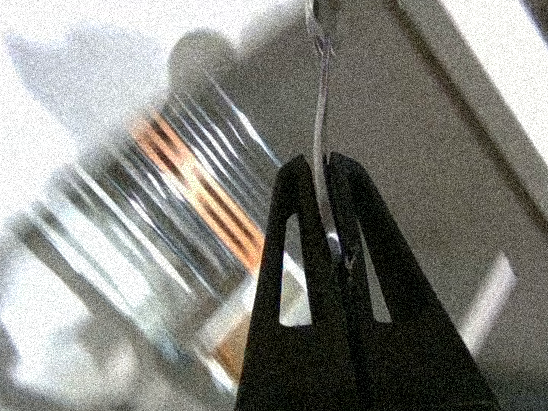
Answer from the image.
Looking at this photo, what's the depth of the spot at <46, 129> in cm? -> approx. 28.2 cm
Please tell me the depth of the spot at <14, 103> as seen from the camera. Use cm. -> approx. 27.7 cm
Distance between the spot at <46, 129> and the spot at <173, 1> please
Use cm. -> approx. 11.1 cm
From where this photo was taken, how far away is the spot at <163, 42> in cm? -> approx. 30.5 cm
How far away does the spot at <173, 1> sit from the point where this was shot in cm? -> approx. 30.7 cm
